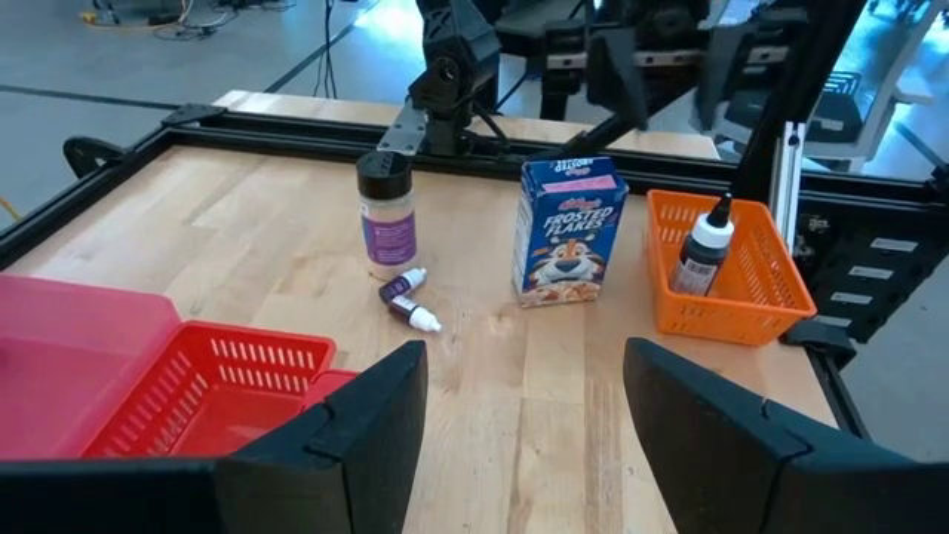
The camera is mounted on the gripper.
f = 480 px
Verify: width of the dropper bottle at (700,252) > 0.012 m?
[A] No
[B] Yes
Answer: [B]
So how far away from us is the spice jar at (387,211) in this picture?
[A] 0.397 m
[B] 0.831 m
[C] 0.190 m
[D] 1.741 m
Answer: [A]
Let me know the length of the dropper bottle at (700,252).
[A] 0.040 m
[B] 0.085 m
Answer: [B]
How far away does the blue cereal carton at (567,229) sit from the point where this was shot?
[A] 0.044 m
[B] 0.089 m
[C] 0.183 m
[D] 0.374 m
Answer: [D]
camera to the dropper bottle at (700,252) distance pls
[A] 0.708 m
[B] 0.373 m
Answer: [B]
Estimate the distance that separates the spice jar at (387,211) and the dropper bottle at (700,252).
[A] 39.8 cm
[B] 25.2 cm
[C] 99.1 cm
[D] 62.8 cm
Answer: [B]
